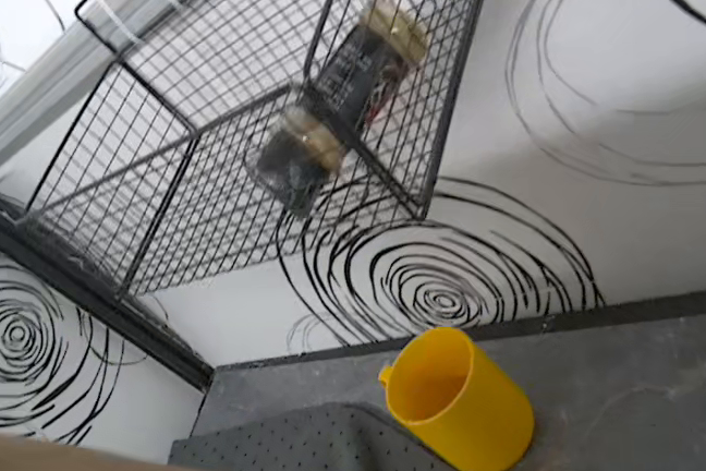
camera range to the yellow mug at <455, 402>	55 centimetres
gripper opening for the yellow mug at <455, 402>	8 centimetres
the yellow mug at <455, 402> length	12 centimetres
